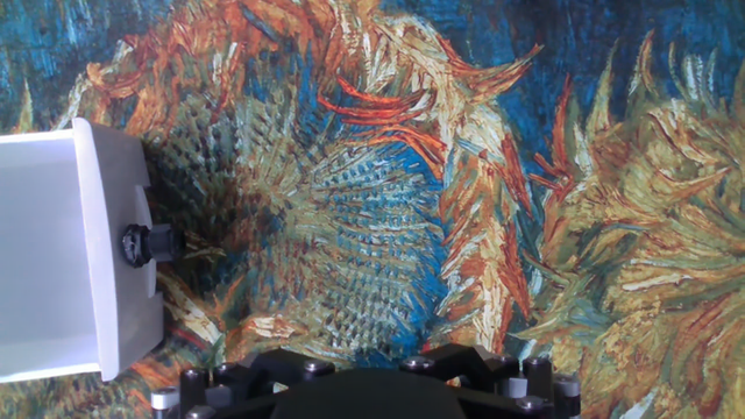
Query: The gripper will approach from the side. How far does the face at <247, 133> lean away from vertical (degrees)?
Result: 90°.
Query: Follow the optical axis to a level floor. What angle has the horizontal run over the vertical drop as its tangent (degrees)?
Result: 1°.
